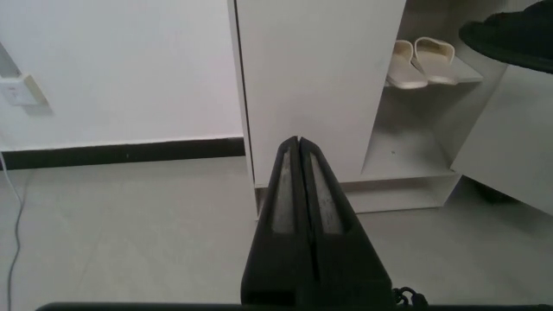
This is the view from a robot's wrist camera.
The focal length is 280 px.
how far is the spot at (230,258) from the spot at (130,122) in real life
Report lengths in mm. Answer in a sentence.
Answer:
The direct distance between the spot at (130,122) and the spot at (230,258) works out to 434 mm.
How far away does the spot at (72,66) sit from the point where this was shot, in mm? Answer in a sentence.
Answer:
The spot at (72,66) appears at a camera distance of 629 mm.
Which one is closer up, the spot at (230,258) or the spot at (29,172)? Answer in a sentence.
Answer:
In the depth comparison of the spot at (230,258) and the spot at (29,172), the closer one is the spot at (230,258).
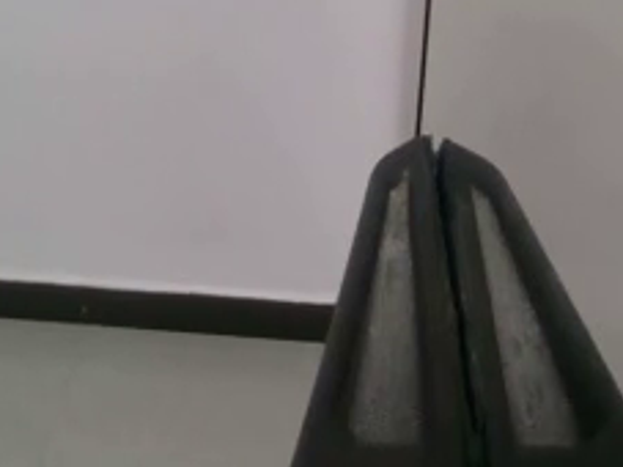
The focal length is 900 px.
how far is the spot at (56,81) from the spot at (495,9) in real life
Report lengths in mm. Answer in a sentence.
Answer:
The direct distance between the spot at (495,9) and the spot at (56,81) works out to 509 mm.
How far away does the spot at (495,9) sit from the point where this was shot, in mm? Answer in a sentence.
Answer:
The spot at (495,9) appears at a camera distance of 463 mm.
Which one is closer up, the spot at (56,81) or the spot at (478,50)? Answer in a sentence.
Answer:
In the depth comparison of the spot at (56,81) and the spot at (478,50), the closer one is the spot at (478,50).
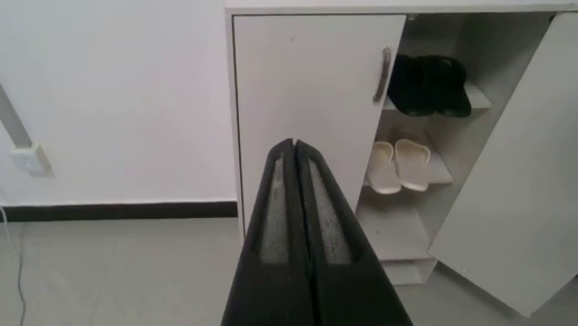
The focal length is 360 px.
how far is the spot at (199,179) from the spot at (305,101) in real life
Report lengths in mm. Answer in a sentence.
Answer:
The direct distance between the spot at (305,101) and the spot at (199,179) works out to 521 mm.
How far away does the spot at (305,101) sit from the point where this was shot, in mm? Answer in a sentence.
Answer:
The spot at (305,101) appears at a camera distance of 527 mm.
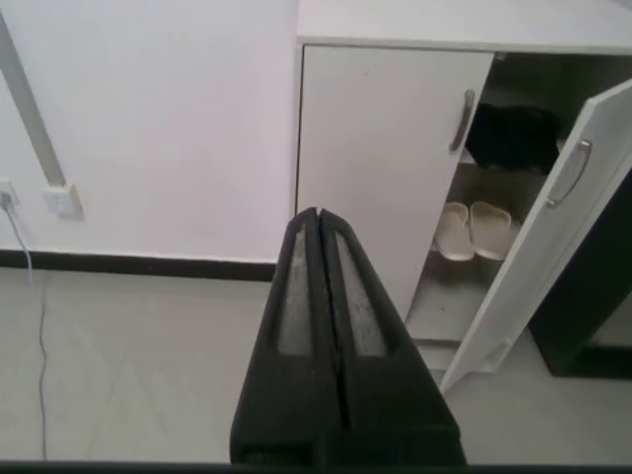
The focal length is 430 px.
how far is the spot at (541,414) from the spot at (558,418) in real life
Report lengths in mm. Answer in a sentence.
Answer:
The direct distance between the spot at (558,418) and the spot at (541,414) works out to 35 mm.
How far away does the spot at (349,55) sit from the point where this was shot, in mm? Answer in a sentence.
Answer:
The spot at (349,55) appears at a camera distance of 497 mm.
